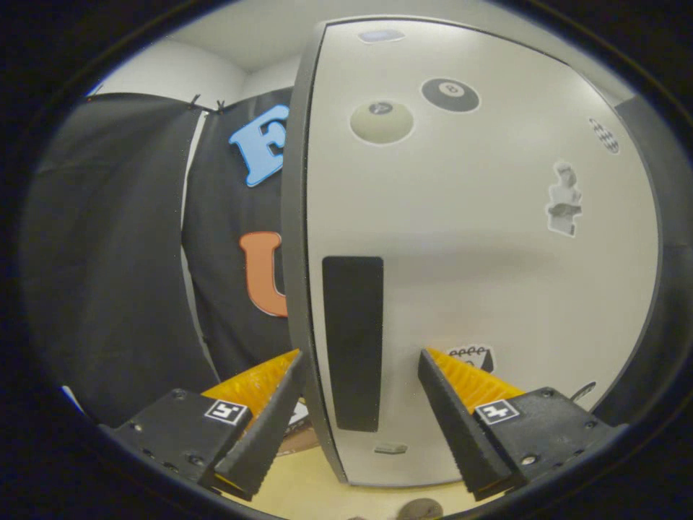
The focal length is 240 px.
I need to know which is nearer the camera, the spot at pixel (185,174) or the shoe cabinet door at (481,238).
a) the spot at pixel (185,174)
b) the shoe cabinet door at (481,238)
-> b
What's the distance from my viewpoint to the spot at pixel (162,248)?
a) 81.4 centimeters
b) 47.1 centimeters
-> a
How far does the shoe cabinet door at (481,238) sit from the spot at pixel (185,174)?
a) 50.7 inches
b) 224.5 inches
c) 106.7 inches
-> a
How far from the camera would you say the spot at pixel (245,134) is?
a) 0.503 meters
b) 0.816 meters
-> b
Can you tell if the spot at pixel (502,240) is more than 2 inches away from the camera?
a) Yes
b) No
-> a
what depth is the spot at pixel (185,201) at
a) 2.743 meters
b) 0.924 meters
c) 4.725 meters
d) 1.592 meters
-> b
